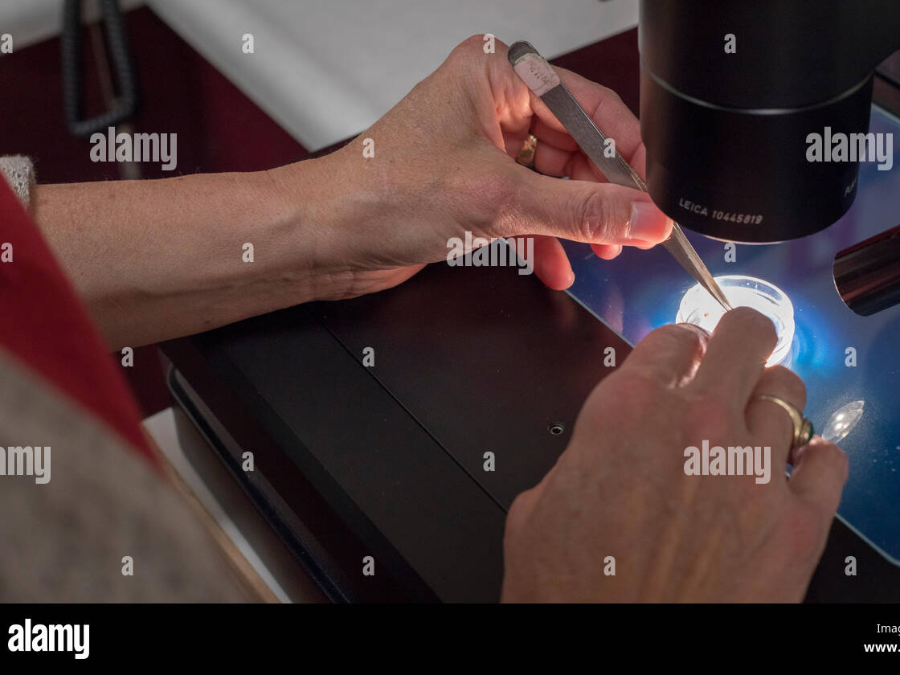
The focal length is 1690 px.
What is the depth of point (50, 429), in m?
0.297
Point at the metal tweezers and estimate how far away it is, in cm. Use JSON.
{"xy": [598, 152], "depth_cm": 56.3}
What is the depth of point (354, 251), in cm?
57.9
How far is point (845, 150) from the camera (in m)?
0.497
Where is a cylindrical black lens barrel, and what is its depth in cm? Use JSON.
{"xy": [764, 92], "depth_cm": 47.9}
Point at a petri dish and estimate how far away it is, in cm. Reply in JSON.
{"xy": [743, 298], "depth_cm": 56.6}
